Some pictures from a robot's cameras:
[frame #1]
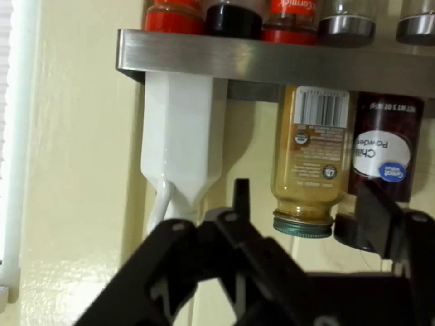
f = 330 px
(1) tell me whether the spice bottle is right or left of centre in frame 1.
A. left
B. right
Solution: B
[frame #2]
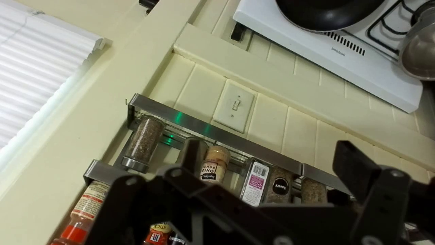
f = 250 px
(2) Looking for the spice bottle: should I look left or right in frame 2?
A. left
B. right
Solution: A
